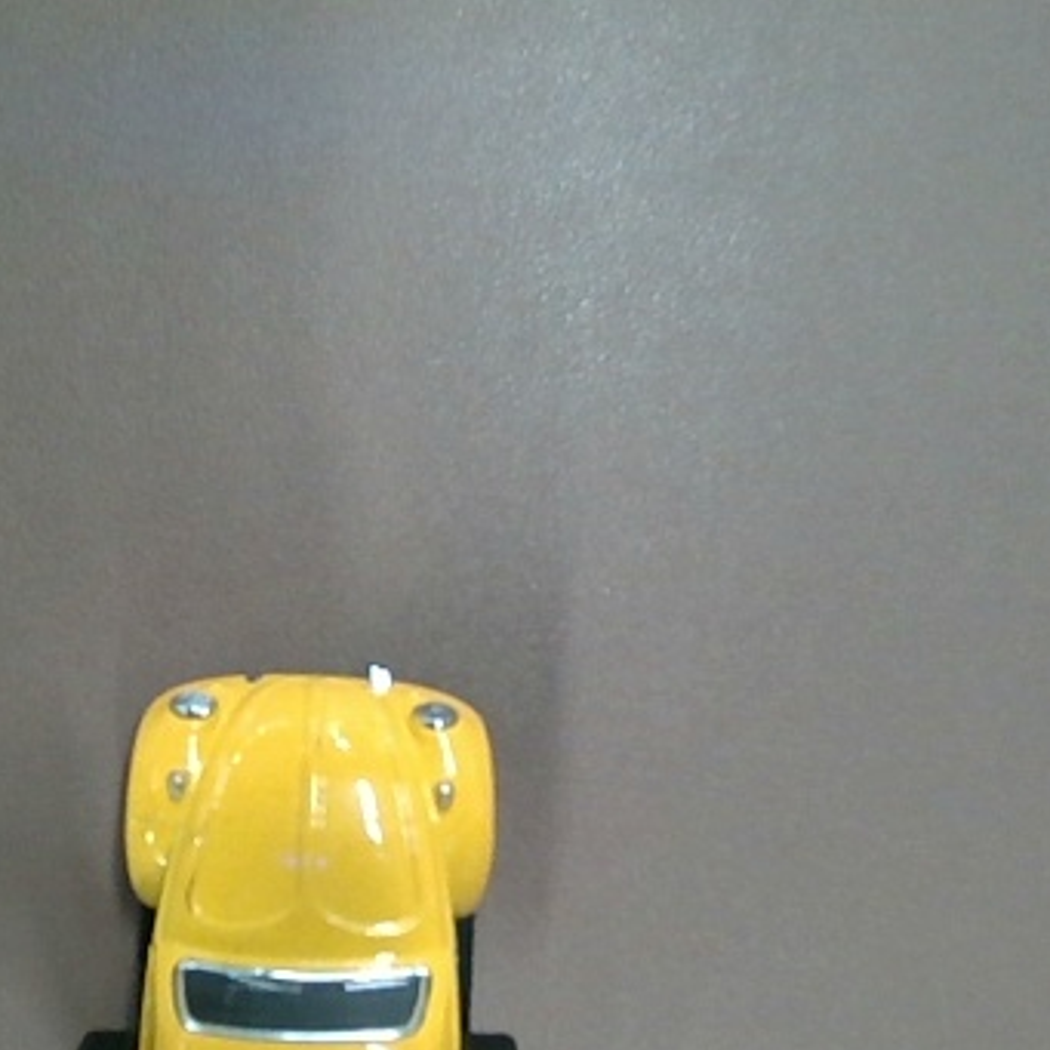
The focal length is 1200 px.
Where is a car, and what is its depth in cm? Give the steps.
Pixel: (303, 814)
Edges: (139, 1032), (462, 1038)
Span in pixels = sqrt((462 - 139)^2 + (1038 - 1032)^2) = 323 px
Physical span ≈ 3.7 cm
Depth = focal length * physical span / span in pixels = 1200 * 3.7 / 323 = 13.7 cm
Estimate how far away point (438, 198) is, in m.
0.163
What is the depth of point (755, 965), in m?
0.170
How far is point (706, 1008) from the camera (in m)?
0.170
